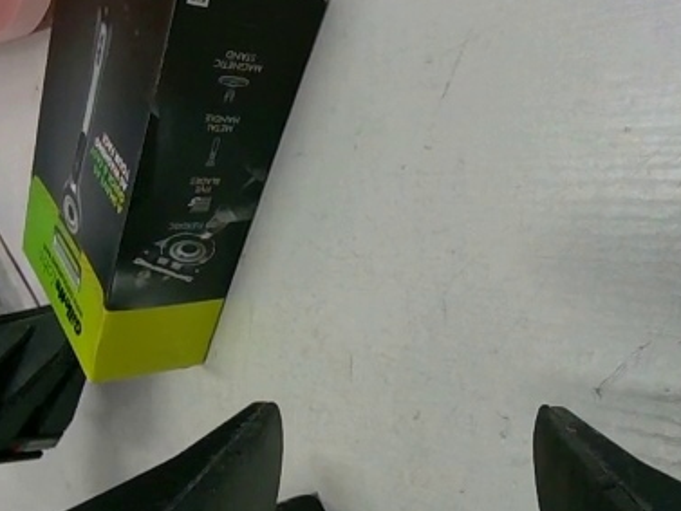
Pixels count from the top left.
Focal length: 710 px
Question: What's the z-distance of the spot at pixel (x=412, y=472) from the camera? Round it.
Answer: 0.24 metres

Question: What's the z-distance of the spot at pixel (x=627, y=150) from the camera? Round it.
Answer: 0.17 metres

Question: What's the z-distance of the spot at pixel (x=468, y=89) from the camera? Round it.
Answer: 0.21 metres

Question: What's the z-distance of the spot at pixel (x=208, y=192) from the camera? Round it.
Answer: 0.28 metres

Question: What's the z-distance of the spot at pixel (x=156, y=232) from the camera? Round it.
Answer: 0.28 metres

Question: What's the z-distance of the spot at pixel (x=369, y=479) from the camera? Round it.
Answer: 0.26 metres

